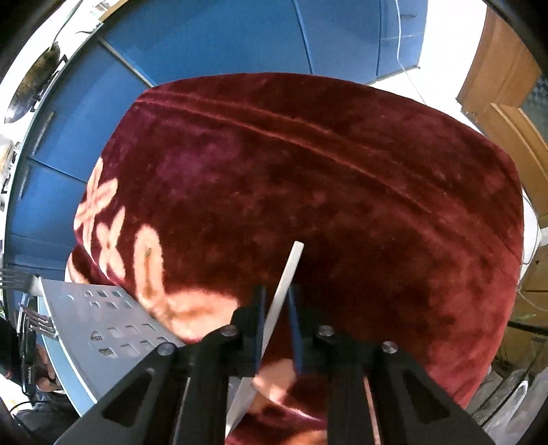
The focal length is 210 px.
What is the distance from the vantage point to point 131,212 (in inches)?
7.67

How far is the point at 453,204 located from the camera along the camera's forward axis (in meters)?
0.111

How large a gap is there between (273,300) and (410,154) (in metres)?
0.146

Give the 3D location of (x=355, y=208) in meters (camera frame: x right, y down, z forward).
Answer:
(0.054, -0.020, 0.133)

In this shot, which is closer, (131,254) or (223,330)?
(223,330)

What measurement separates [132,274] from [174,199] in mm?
92

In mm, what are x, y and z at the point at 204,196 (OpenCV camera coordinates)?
(-58, -34, 167)

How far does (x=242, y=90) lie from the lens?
0.180m

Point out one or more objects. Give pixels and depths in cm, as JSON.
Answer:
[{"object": "silver utensil handle", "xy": [286, 277], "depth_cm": 13.0}]

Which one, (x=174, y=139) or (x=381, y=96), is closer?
(x=381, y=96)

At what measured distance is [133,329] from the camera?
0.432 feet

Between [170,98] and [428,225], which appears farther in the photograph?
[170,98]

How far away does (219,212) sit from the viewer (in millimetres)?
161

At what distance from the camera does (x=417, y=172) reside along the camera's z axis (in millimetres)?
123

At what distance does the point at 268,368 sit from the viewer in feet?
0.427

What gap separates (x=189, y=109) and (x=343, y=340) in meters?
0.261

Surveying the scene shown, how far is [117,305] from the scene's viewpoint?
0.488ft

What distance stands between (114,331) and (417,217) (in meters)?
0.237
